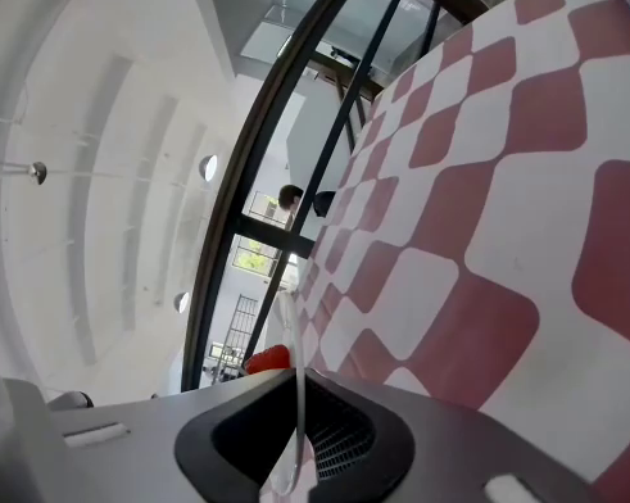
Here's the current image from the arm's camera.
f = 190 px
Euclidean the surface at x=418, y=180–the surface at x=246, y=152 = 43 cm
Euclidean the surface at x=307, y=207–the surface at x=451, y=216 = 44 cm
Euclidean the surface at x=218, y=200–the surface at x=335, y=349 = 46 cm
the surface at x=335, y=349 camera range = 23 cm
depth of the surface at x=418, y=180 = 20 cm
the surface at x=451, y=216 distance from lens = 15 cm
